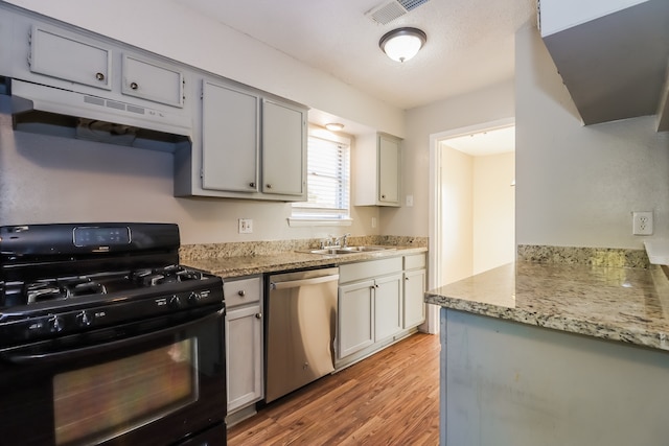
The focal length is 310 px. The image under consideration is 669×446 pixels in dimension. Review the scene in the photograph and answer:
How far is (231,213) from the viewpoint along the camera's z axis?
229 centimetres

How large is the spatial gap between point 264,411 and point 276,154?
1.69 m

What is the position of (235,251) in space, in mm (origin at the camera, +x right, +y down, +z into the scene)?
(-726, 207, 2303)

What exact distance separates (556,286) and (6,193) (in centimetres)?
239

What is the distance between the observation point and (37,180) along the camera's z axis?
1559 mm

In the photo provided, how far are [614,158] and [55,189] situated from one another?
9.42ft

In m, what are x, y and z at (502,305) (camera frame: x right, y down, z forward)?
(0.45, 0.22, 0.84)

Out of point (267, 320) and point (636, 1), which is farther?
point (267, 320)

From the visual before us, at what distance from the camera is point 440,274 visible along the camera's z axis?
3.29 m

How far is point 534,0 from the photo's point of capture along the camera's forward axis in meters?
1.76

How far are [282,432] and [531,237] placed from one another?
5.97 ft

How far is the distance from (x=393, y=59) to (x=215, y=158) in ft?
4.61

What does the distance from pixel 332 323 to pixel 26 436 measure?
160 cm

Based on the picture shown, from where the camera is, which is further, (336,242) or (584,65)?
(336,242)

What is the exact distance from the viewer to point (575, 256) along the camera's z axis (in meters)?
1.71

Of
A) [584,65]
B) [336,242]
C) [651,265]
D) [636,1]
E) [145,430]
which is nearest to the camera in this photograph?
[636,1]

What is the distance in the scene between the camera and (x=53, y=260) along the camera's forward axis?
1445 millimetres

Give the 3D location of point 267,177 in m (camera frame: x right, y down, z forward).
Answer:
(-0.47, -0.32, 2.20)

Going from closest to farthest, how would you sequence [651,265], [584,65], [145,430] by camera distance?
[584,65]
[145,430]
[651,265]

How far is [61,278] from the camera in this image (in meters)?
1.45

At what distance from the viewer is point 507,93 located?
2.77 metres

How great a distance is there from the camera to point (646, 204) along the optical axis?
1.54 meters

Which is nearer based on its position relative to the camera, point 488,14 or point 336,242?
point 488,14
